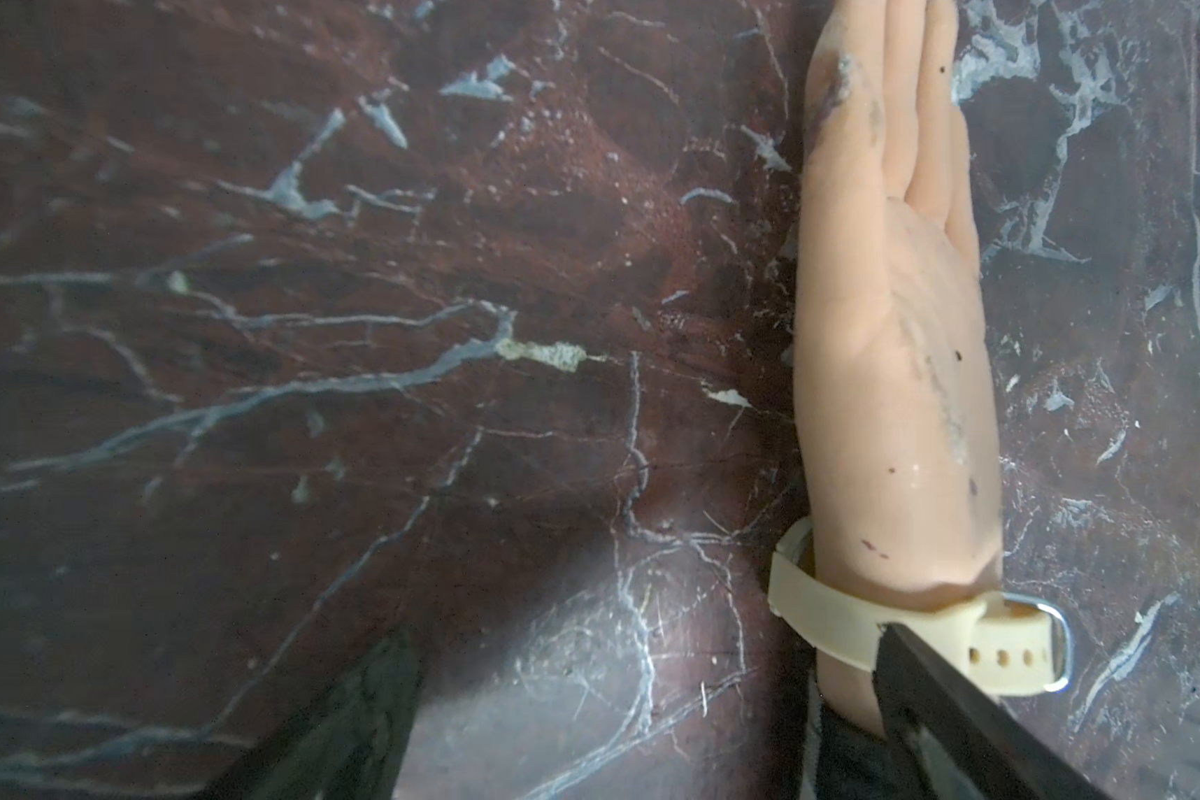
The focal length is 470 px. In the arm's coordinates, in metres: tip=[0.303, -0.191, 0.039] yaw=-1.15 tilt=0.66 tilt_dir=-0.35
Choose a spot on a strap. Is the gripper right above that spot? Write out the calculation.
Strap: pixel (993, 635)
Where the gripper would land: (597, 595)
Offset right in the image ≈ 0.071 m
Offset up in the image ≈ -0.002 m
Image right, in the arm's axes = (cos(yaw), sin(yaw)) = (cos(-1.15), sin(-1.15)) = (0.408, -0.913)
Image up, in the arm's axes = (-sin(yaw), cos(yaw)) = (0.913, 0.408)
Move = offset right · image right + offset up · image up = 0.071 · (0.408, -0.913) + (-0.002) · (0.913, 0.408) = (0.027, -0.066) m
Goal = tip + move = (0.303, -0.191) + (0.027, -0.066) = (0.330, -0.257) m
Length of the move = √(0.027² + (-0.066)²) = 0.071 m
Lined up (within 0.02 m)? 0.071 ≥ 0.02, so no
